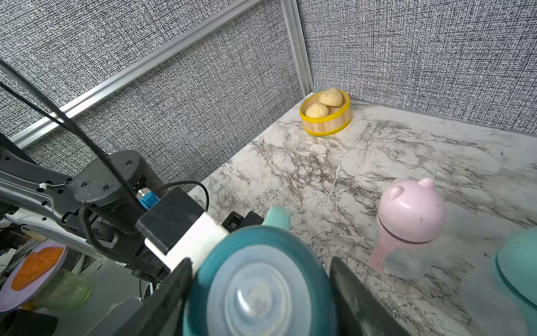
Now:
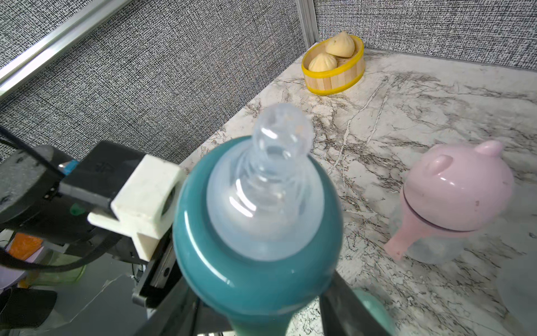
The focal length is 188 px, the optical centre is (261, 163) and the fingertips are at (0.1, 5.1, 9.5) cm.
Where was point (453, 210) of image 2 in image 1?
[408, 225]
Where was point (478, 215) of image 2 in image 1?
[423, 229]
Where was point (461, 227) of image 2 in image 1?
[416, 238]
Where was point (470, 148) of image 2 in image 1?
[415, 181]
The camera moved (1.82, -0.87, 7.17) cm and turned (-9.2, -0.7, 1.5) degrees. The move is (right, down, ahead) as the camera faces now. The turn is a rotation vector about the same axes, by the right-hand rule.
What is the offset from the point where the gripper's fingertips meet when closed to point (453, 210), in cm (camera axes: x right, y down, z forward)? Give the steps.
In image 1: (408, 225)
Lens distortion: small
Without the rotation = (408, 225) rotated by (9.2, 0.7, -1.5) degrees = (407, 190)
Shift in x = 407 - 453 = -46 px
Pixels from centre = 407 - 261 = 146 px
Depth = (focal length × move right - pixels from centre × move ahead) / shift = (188 × 1.82 - 146 × 7.17) / (-46) = (342.16 - 1046.82) / (-46) = -704.66 / (-46) = 15.3 cm
Right of the camera ≈ 15.7 cm
Down from the camera ≈ 3.6 cm
From the fingertips = (right, down, depth) - fingertips = (15.7, 3.6, 15.3) - (0.1, 5.1, 9.5) = (15.6, -1.5, 5.8) cm
Would the fingertips close on that exact spot? no
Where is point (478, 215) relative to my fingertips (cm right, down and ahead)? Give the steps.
In image 1: (423, 229)
Lens distortion: small
Without the rotation = (423, 229) rotated by (9.2, 0.7, -1.5) degrees = (422, 193)
Shift in x = 422 - 478 = -56 px
Pixels from centre = 422 - 261 = 161 px
Depth = (focal length × move right - pixels from centre × move ahead) / shift = (188 × 1.82 - 161 × 7.17) / (-56) = (342.16 - 1154.37) / (-56) = -812.21 / (-56) = 14.5 cm
Right of the camera ≈ 16.8 cm
Down from the camera ≈ 3.8 cm
From the fingertips = (right, down, depth) - fingertips = (16.8, 3.8, 14.5) - (0.1, 5.1, 9.5) = (16.7, -1.3, 5.0) cm
Would the fingertips close on that exact spot? no
